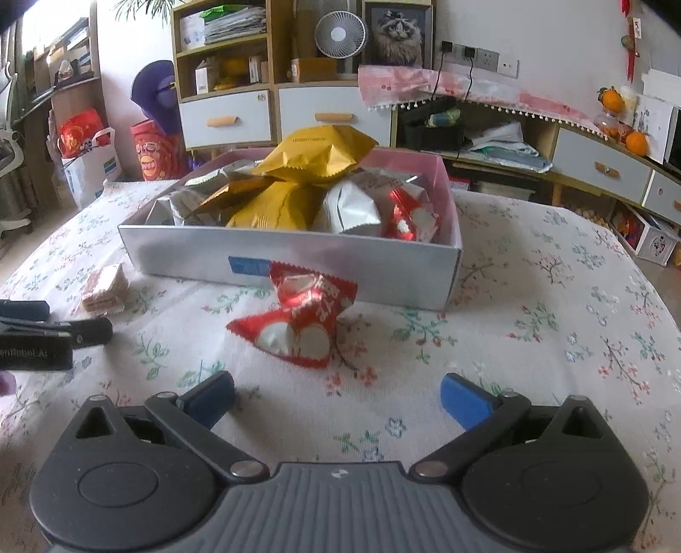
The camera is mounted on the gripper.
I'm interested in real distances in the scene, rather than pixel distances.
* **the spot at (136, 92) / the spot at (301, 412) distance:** 130.9 cm
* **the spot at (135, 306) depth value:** 19.8 cm
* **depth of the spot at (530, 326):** 18.0 cm
